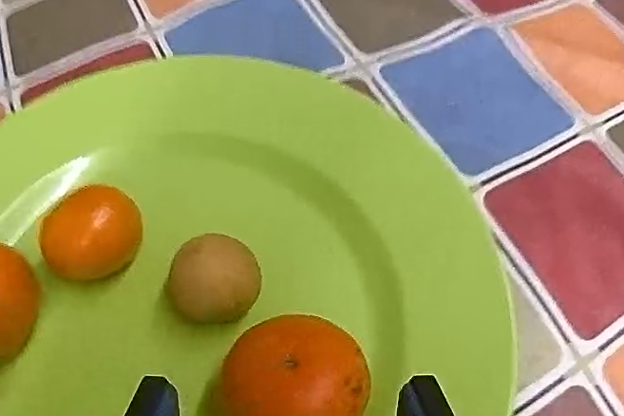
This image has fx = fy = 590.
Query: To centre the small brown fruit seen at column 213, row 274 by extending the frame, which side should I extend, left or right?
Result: left
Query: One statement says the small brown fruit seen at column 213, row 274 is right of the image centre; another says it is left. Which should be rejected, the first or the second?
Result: the first
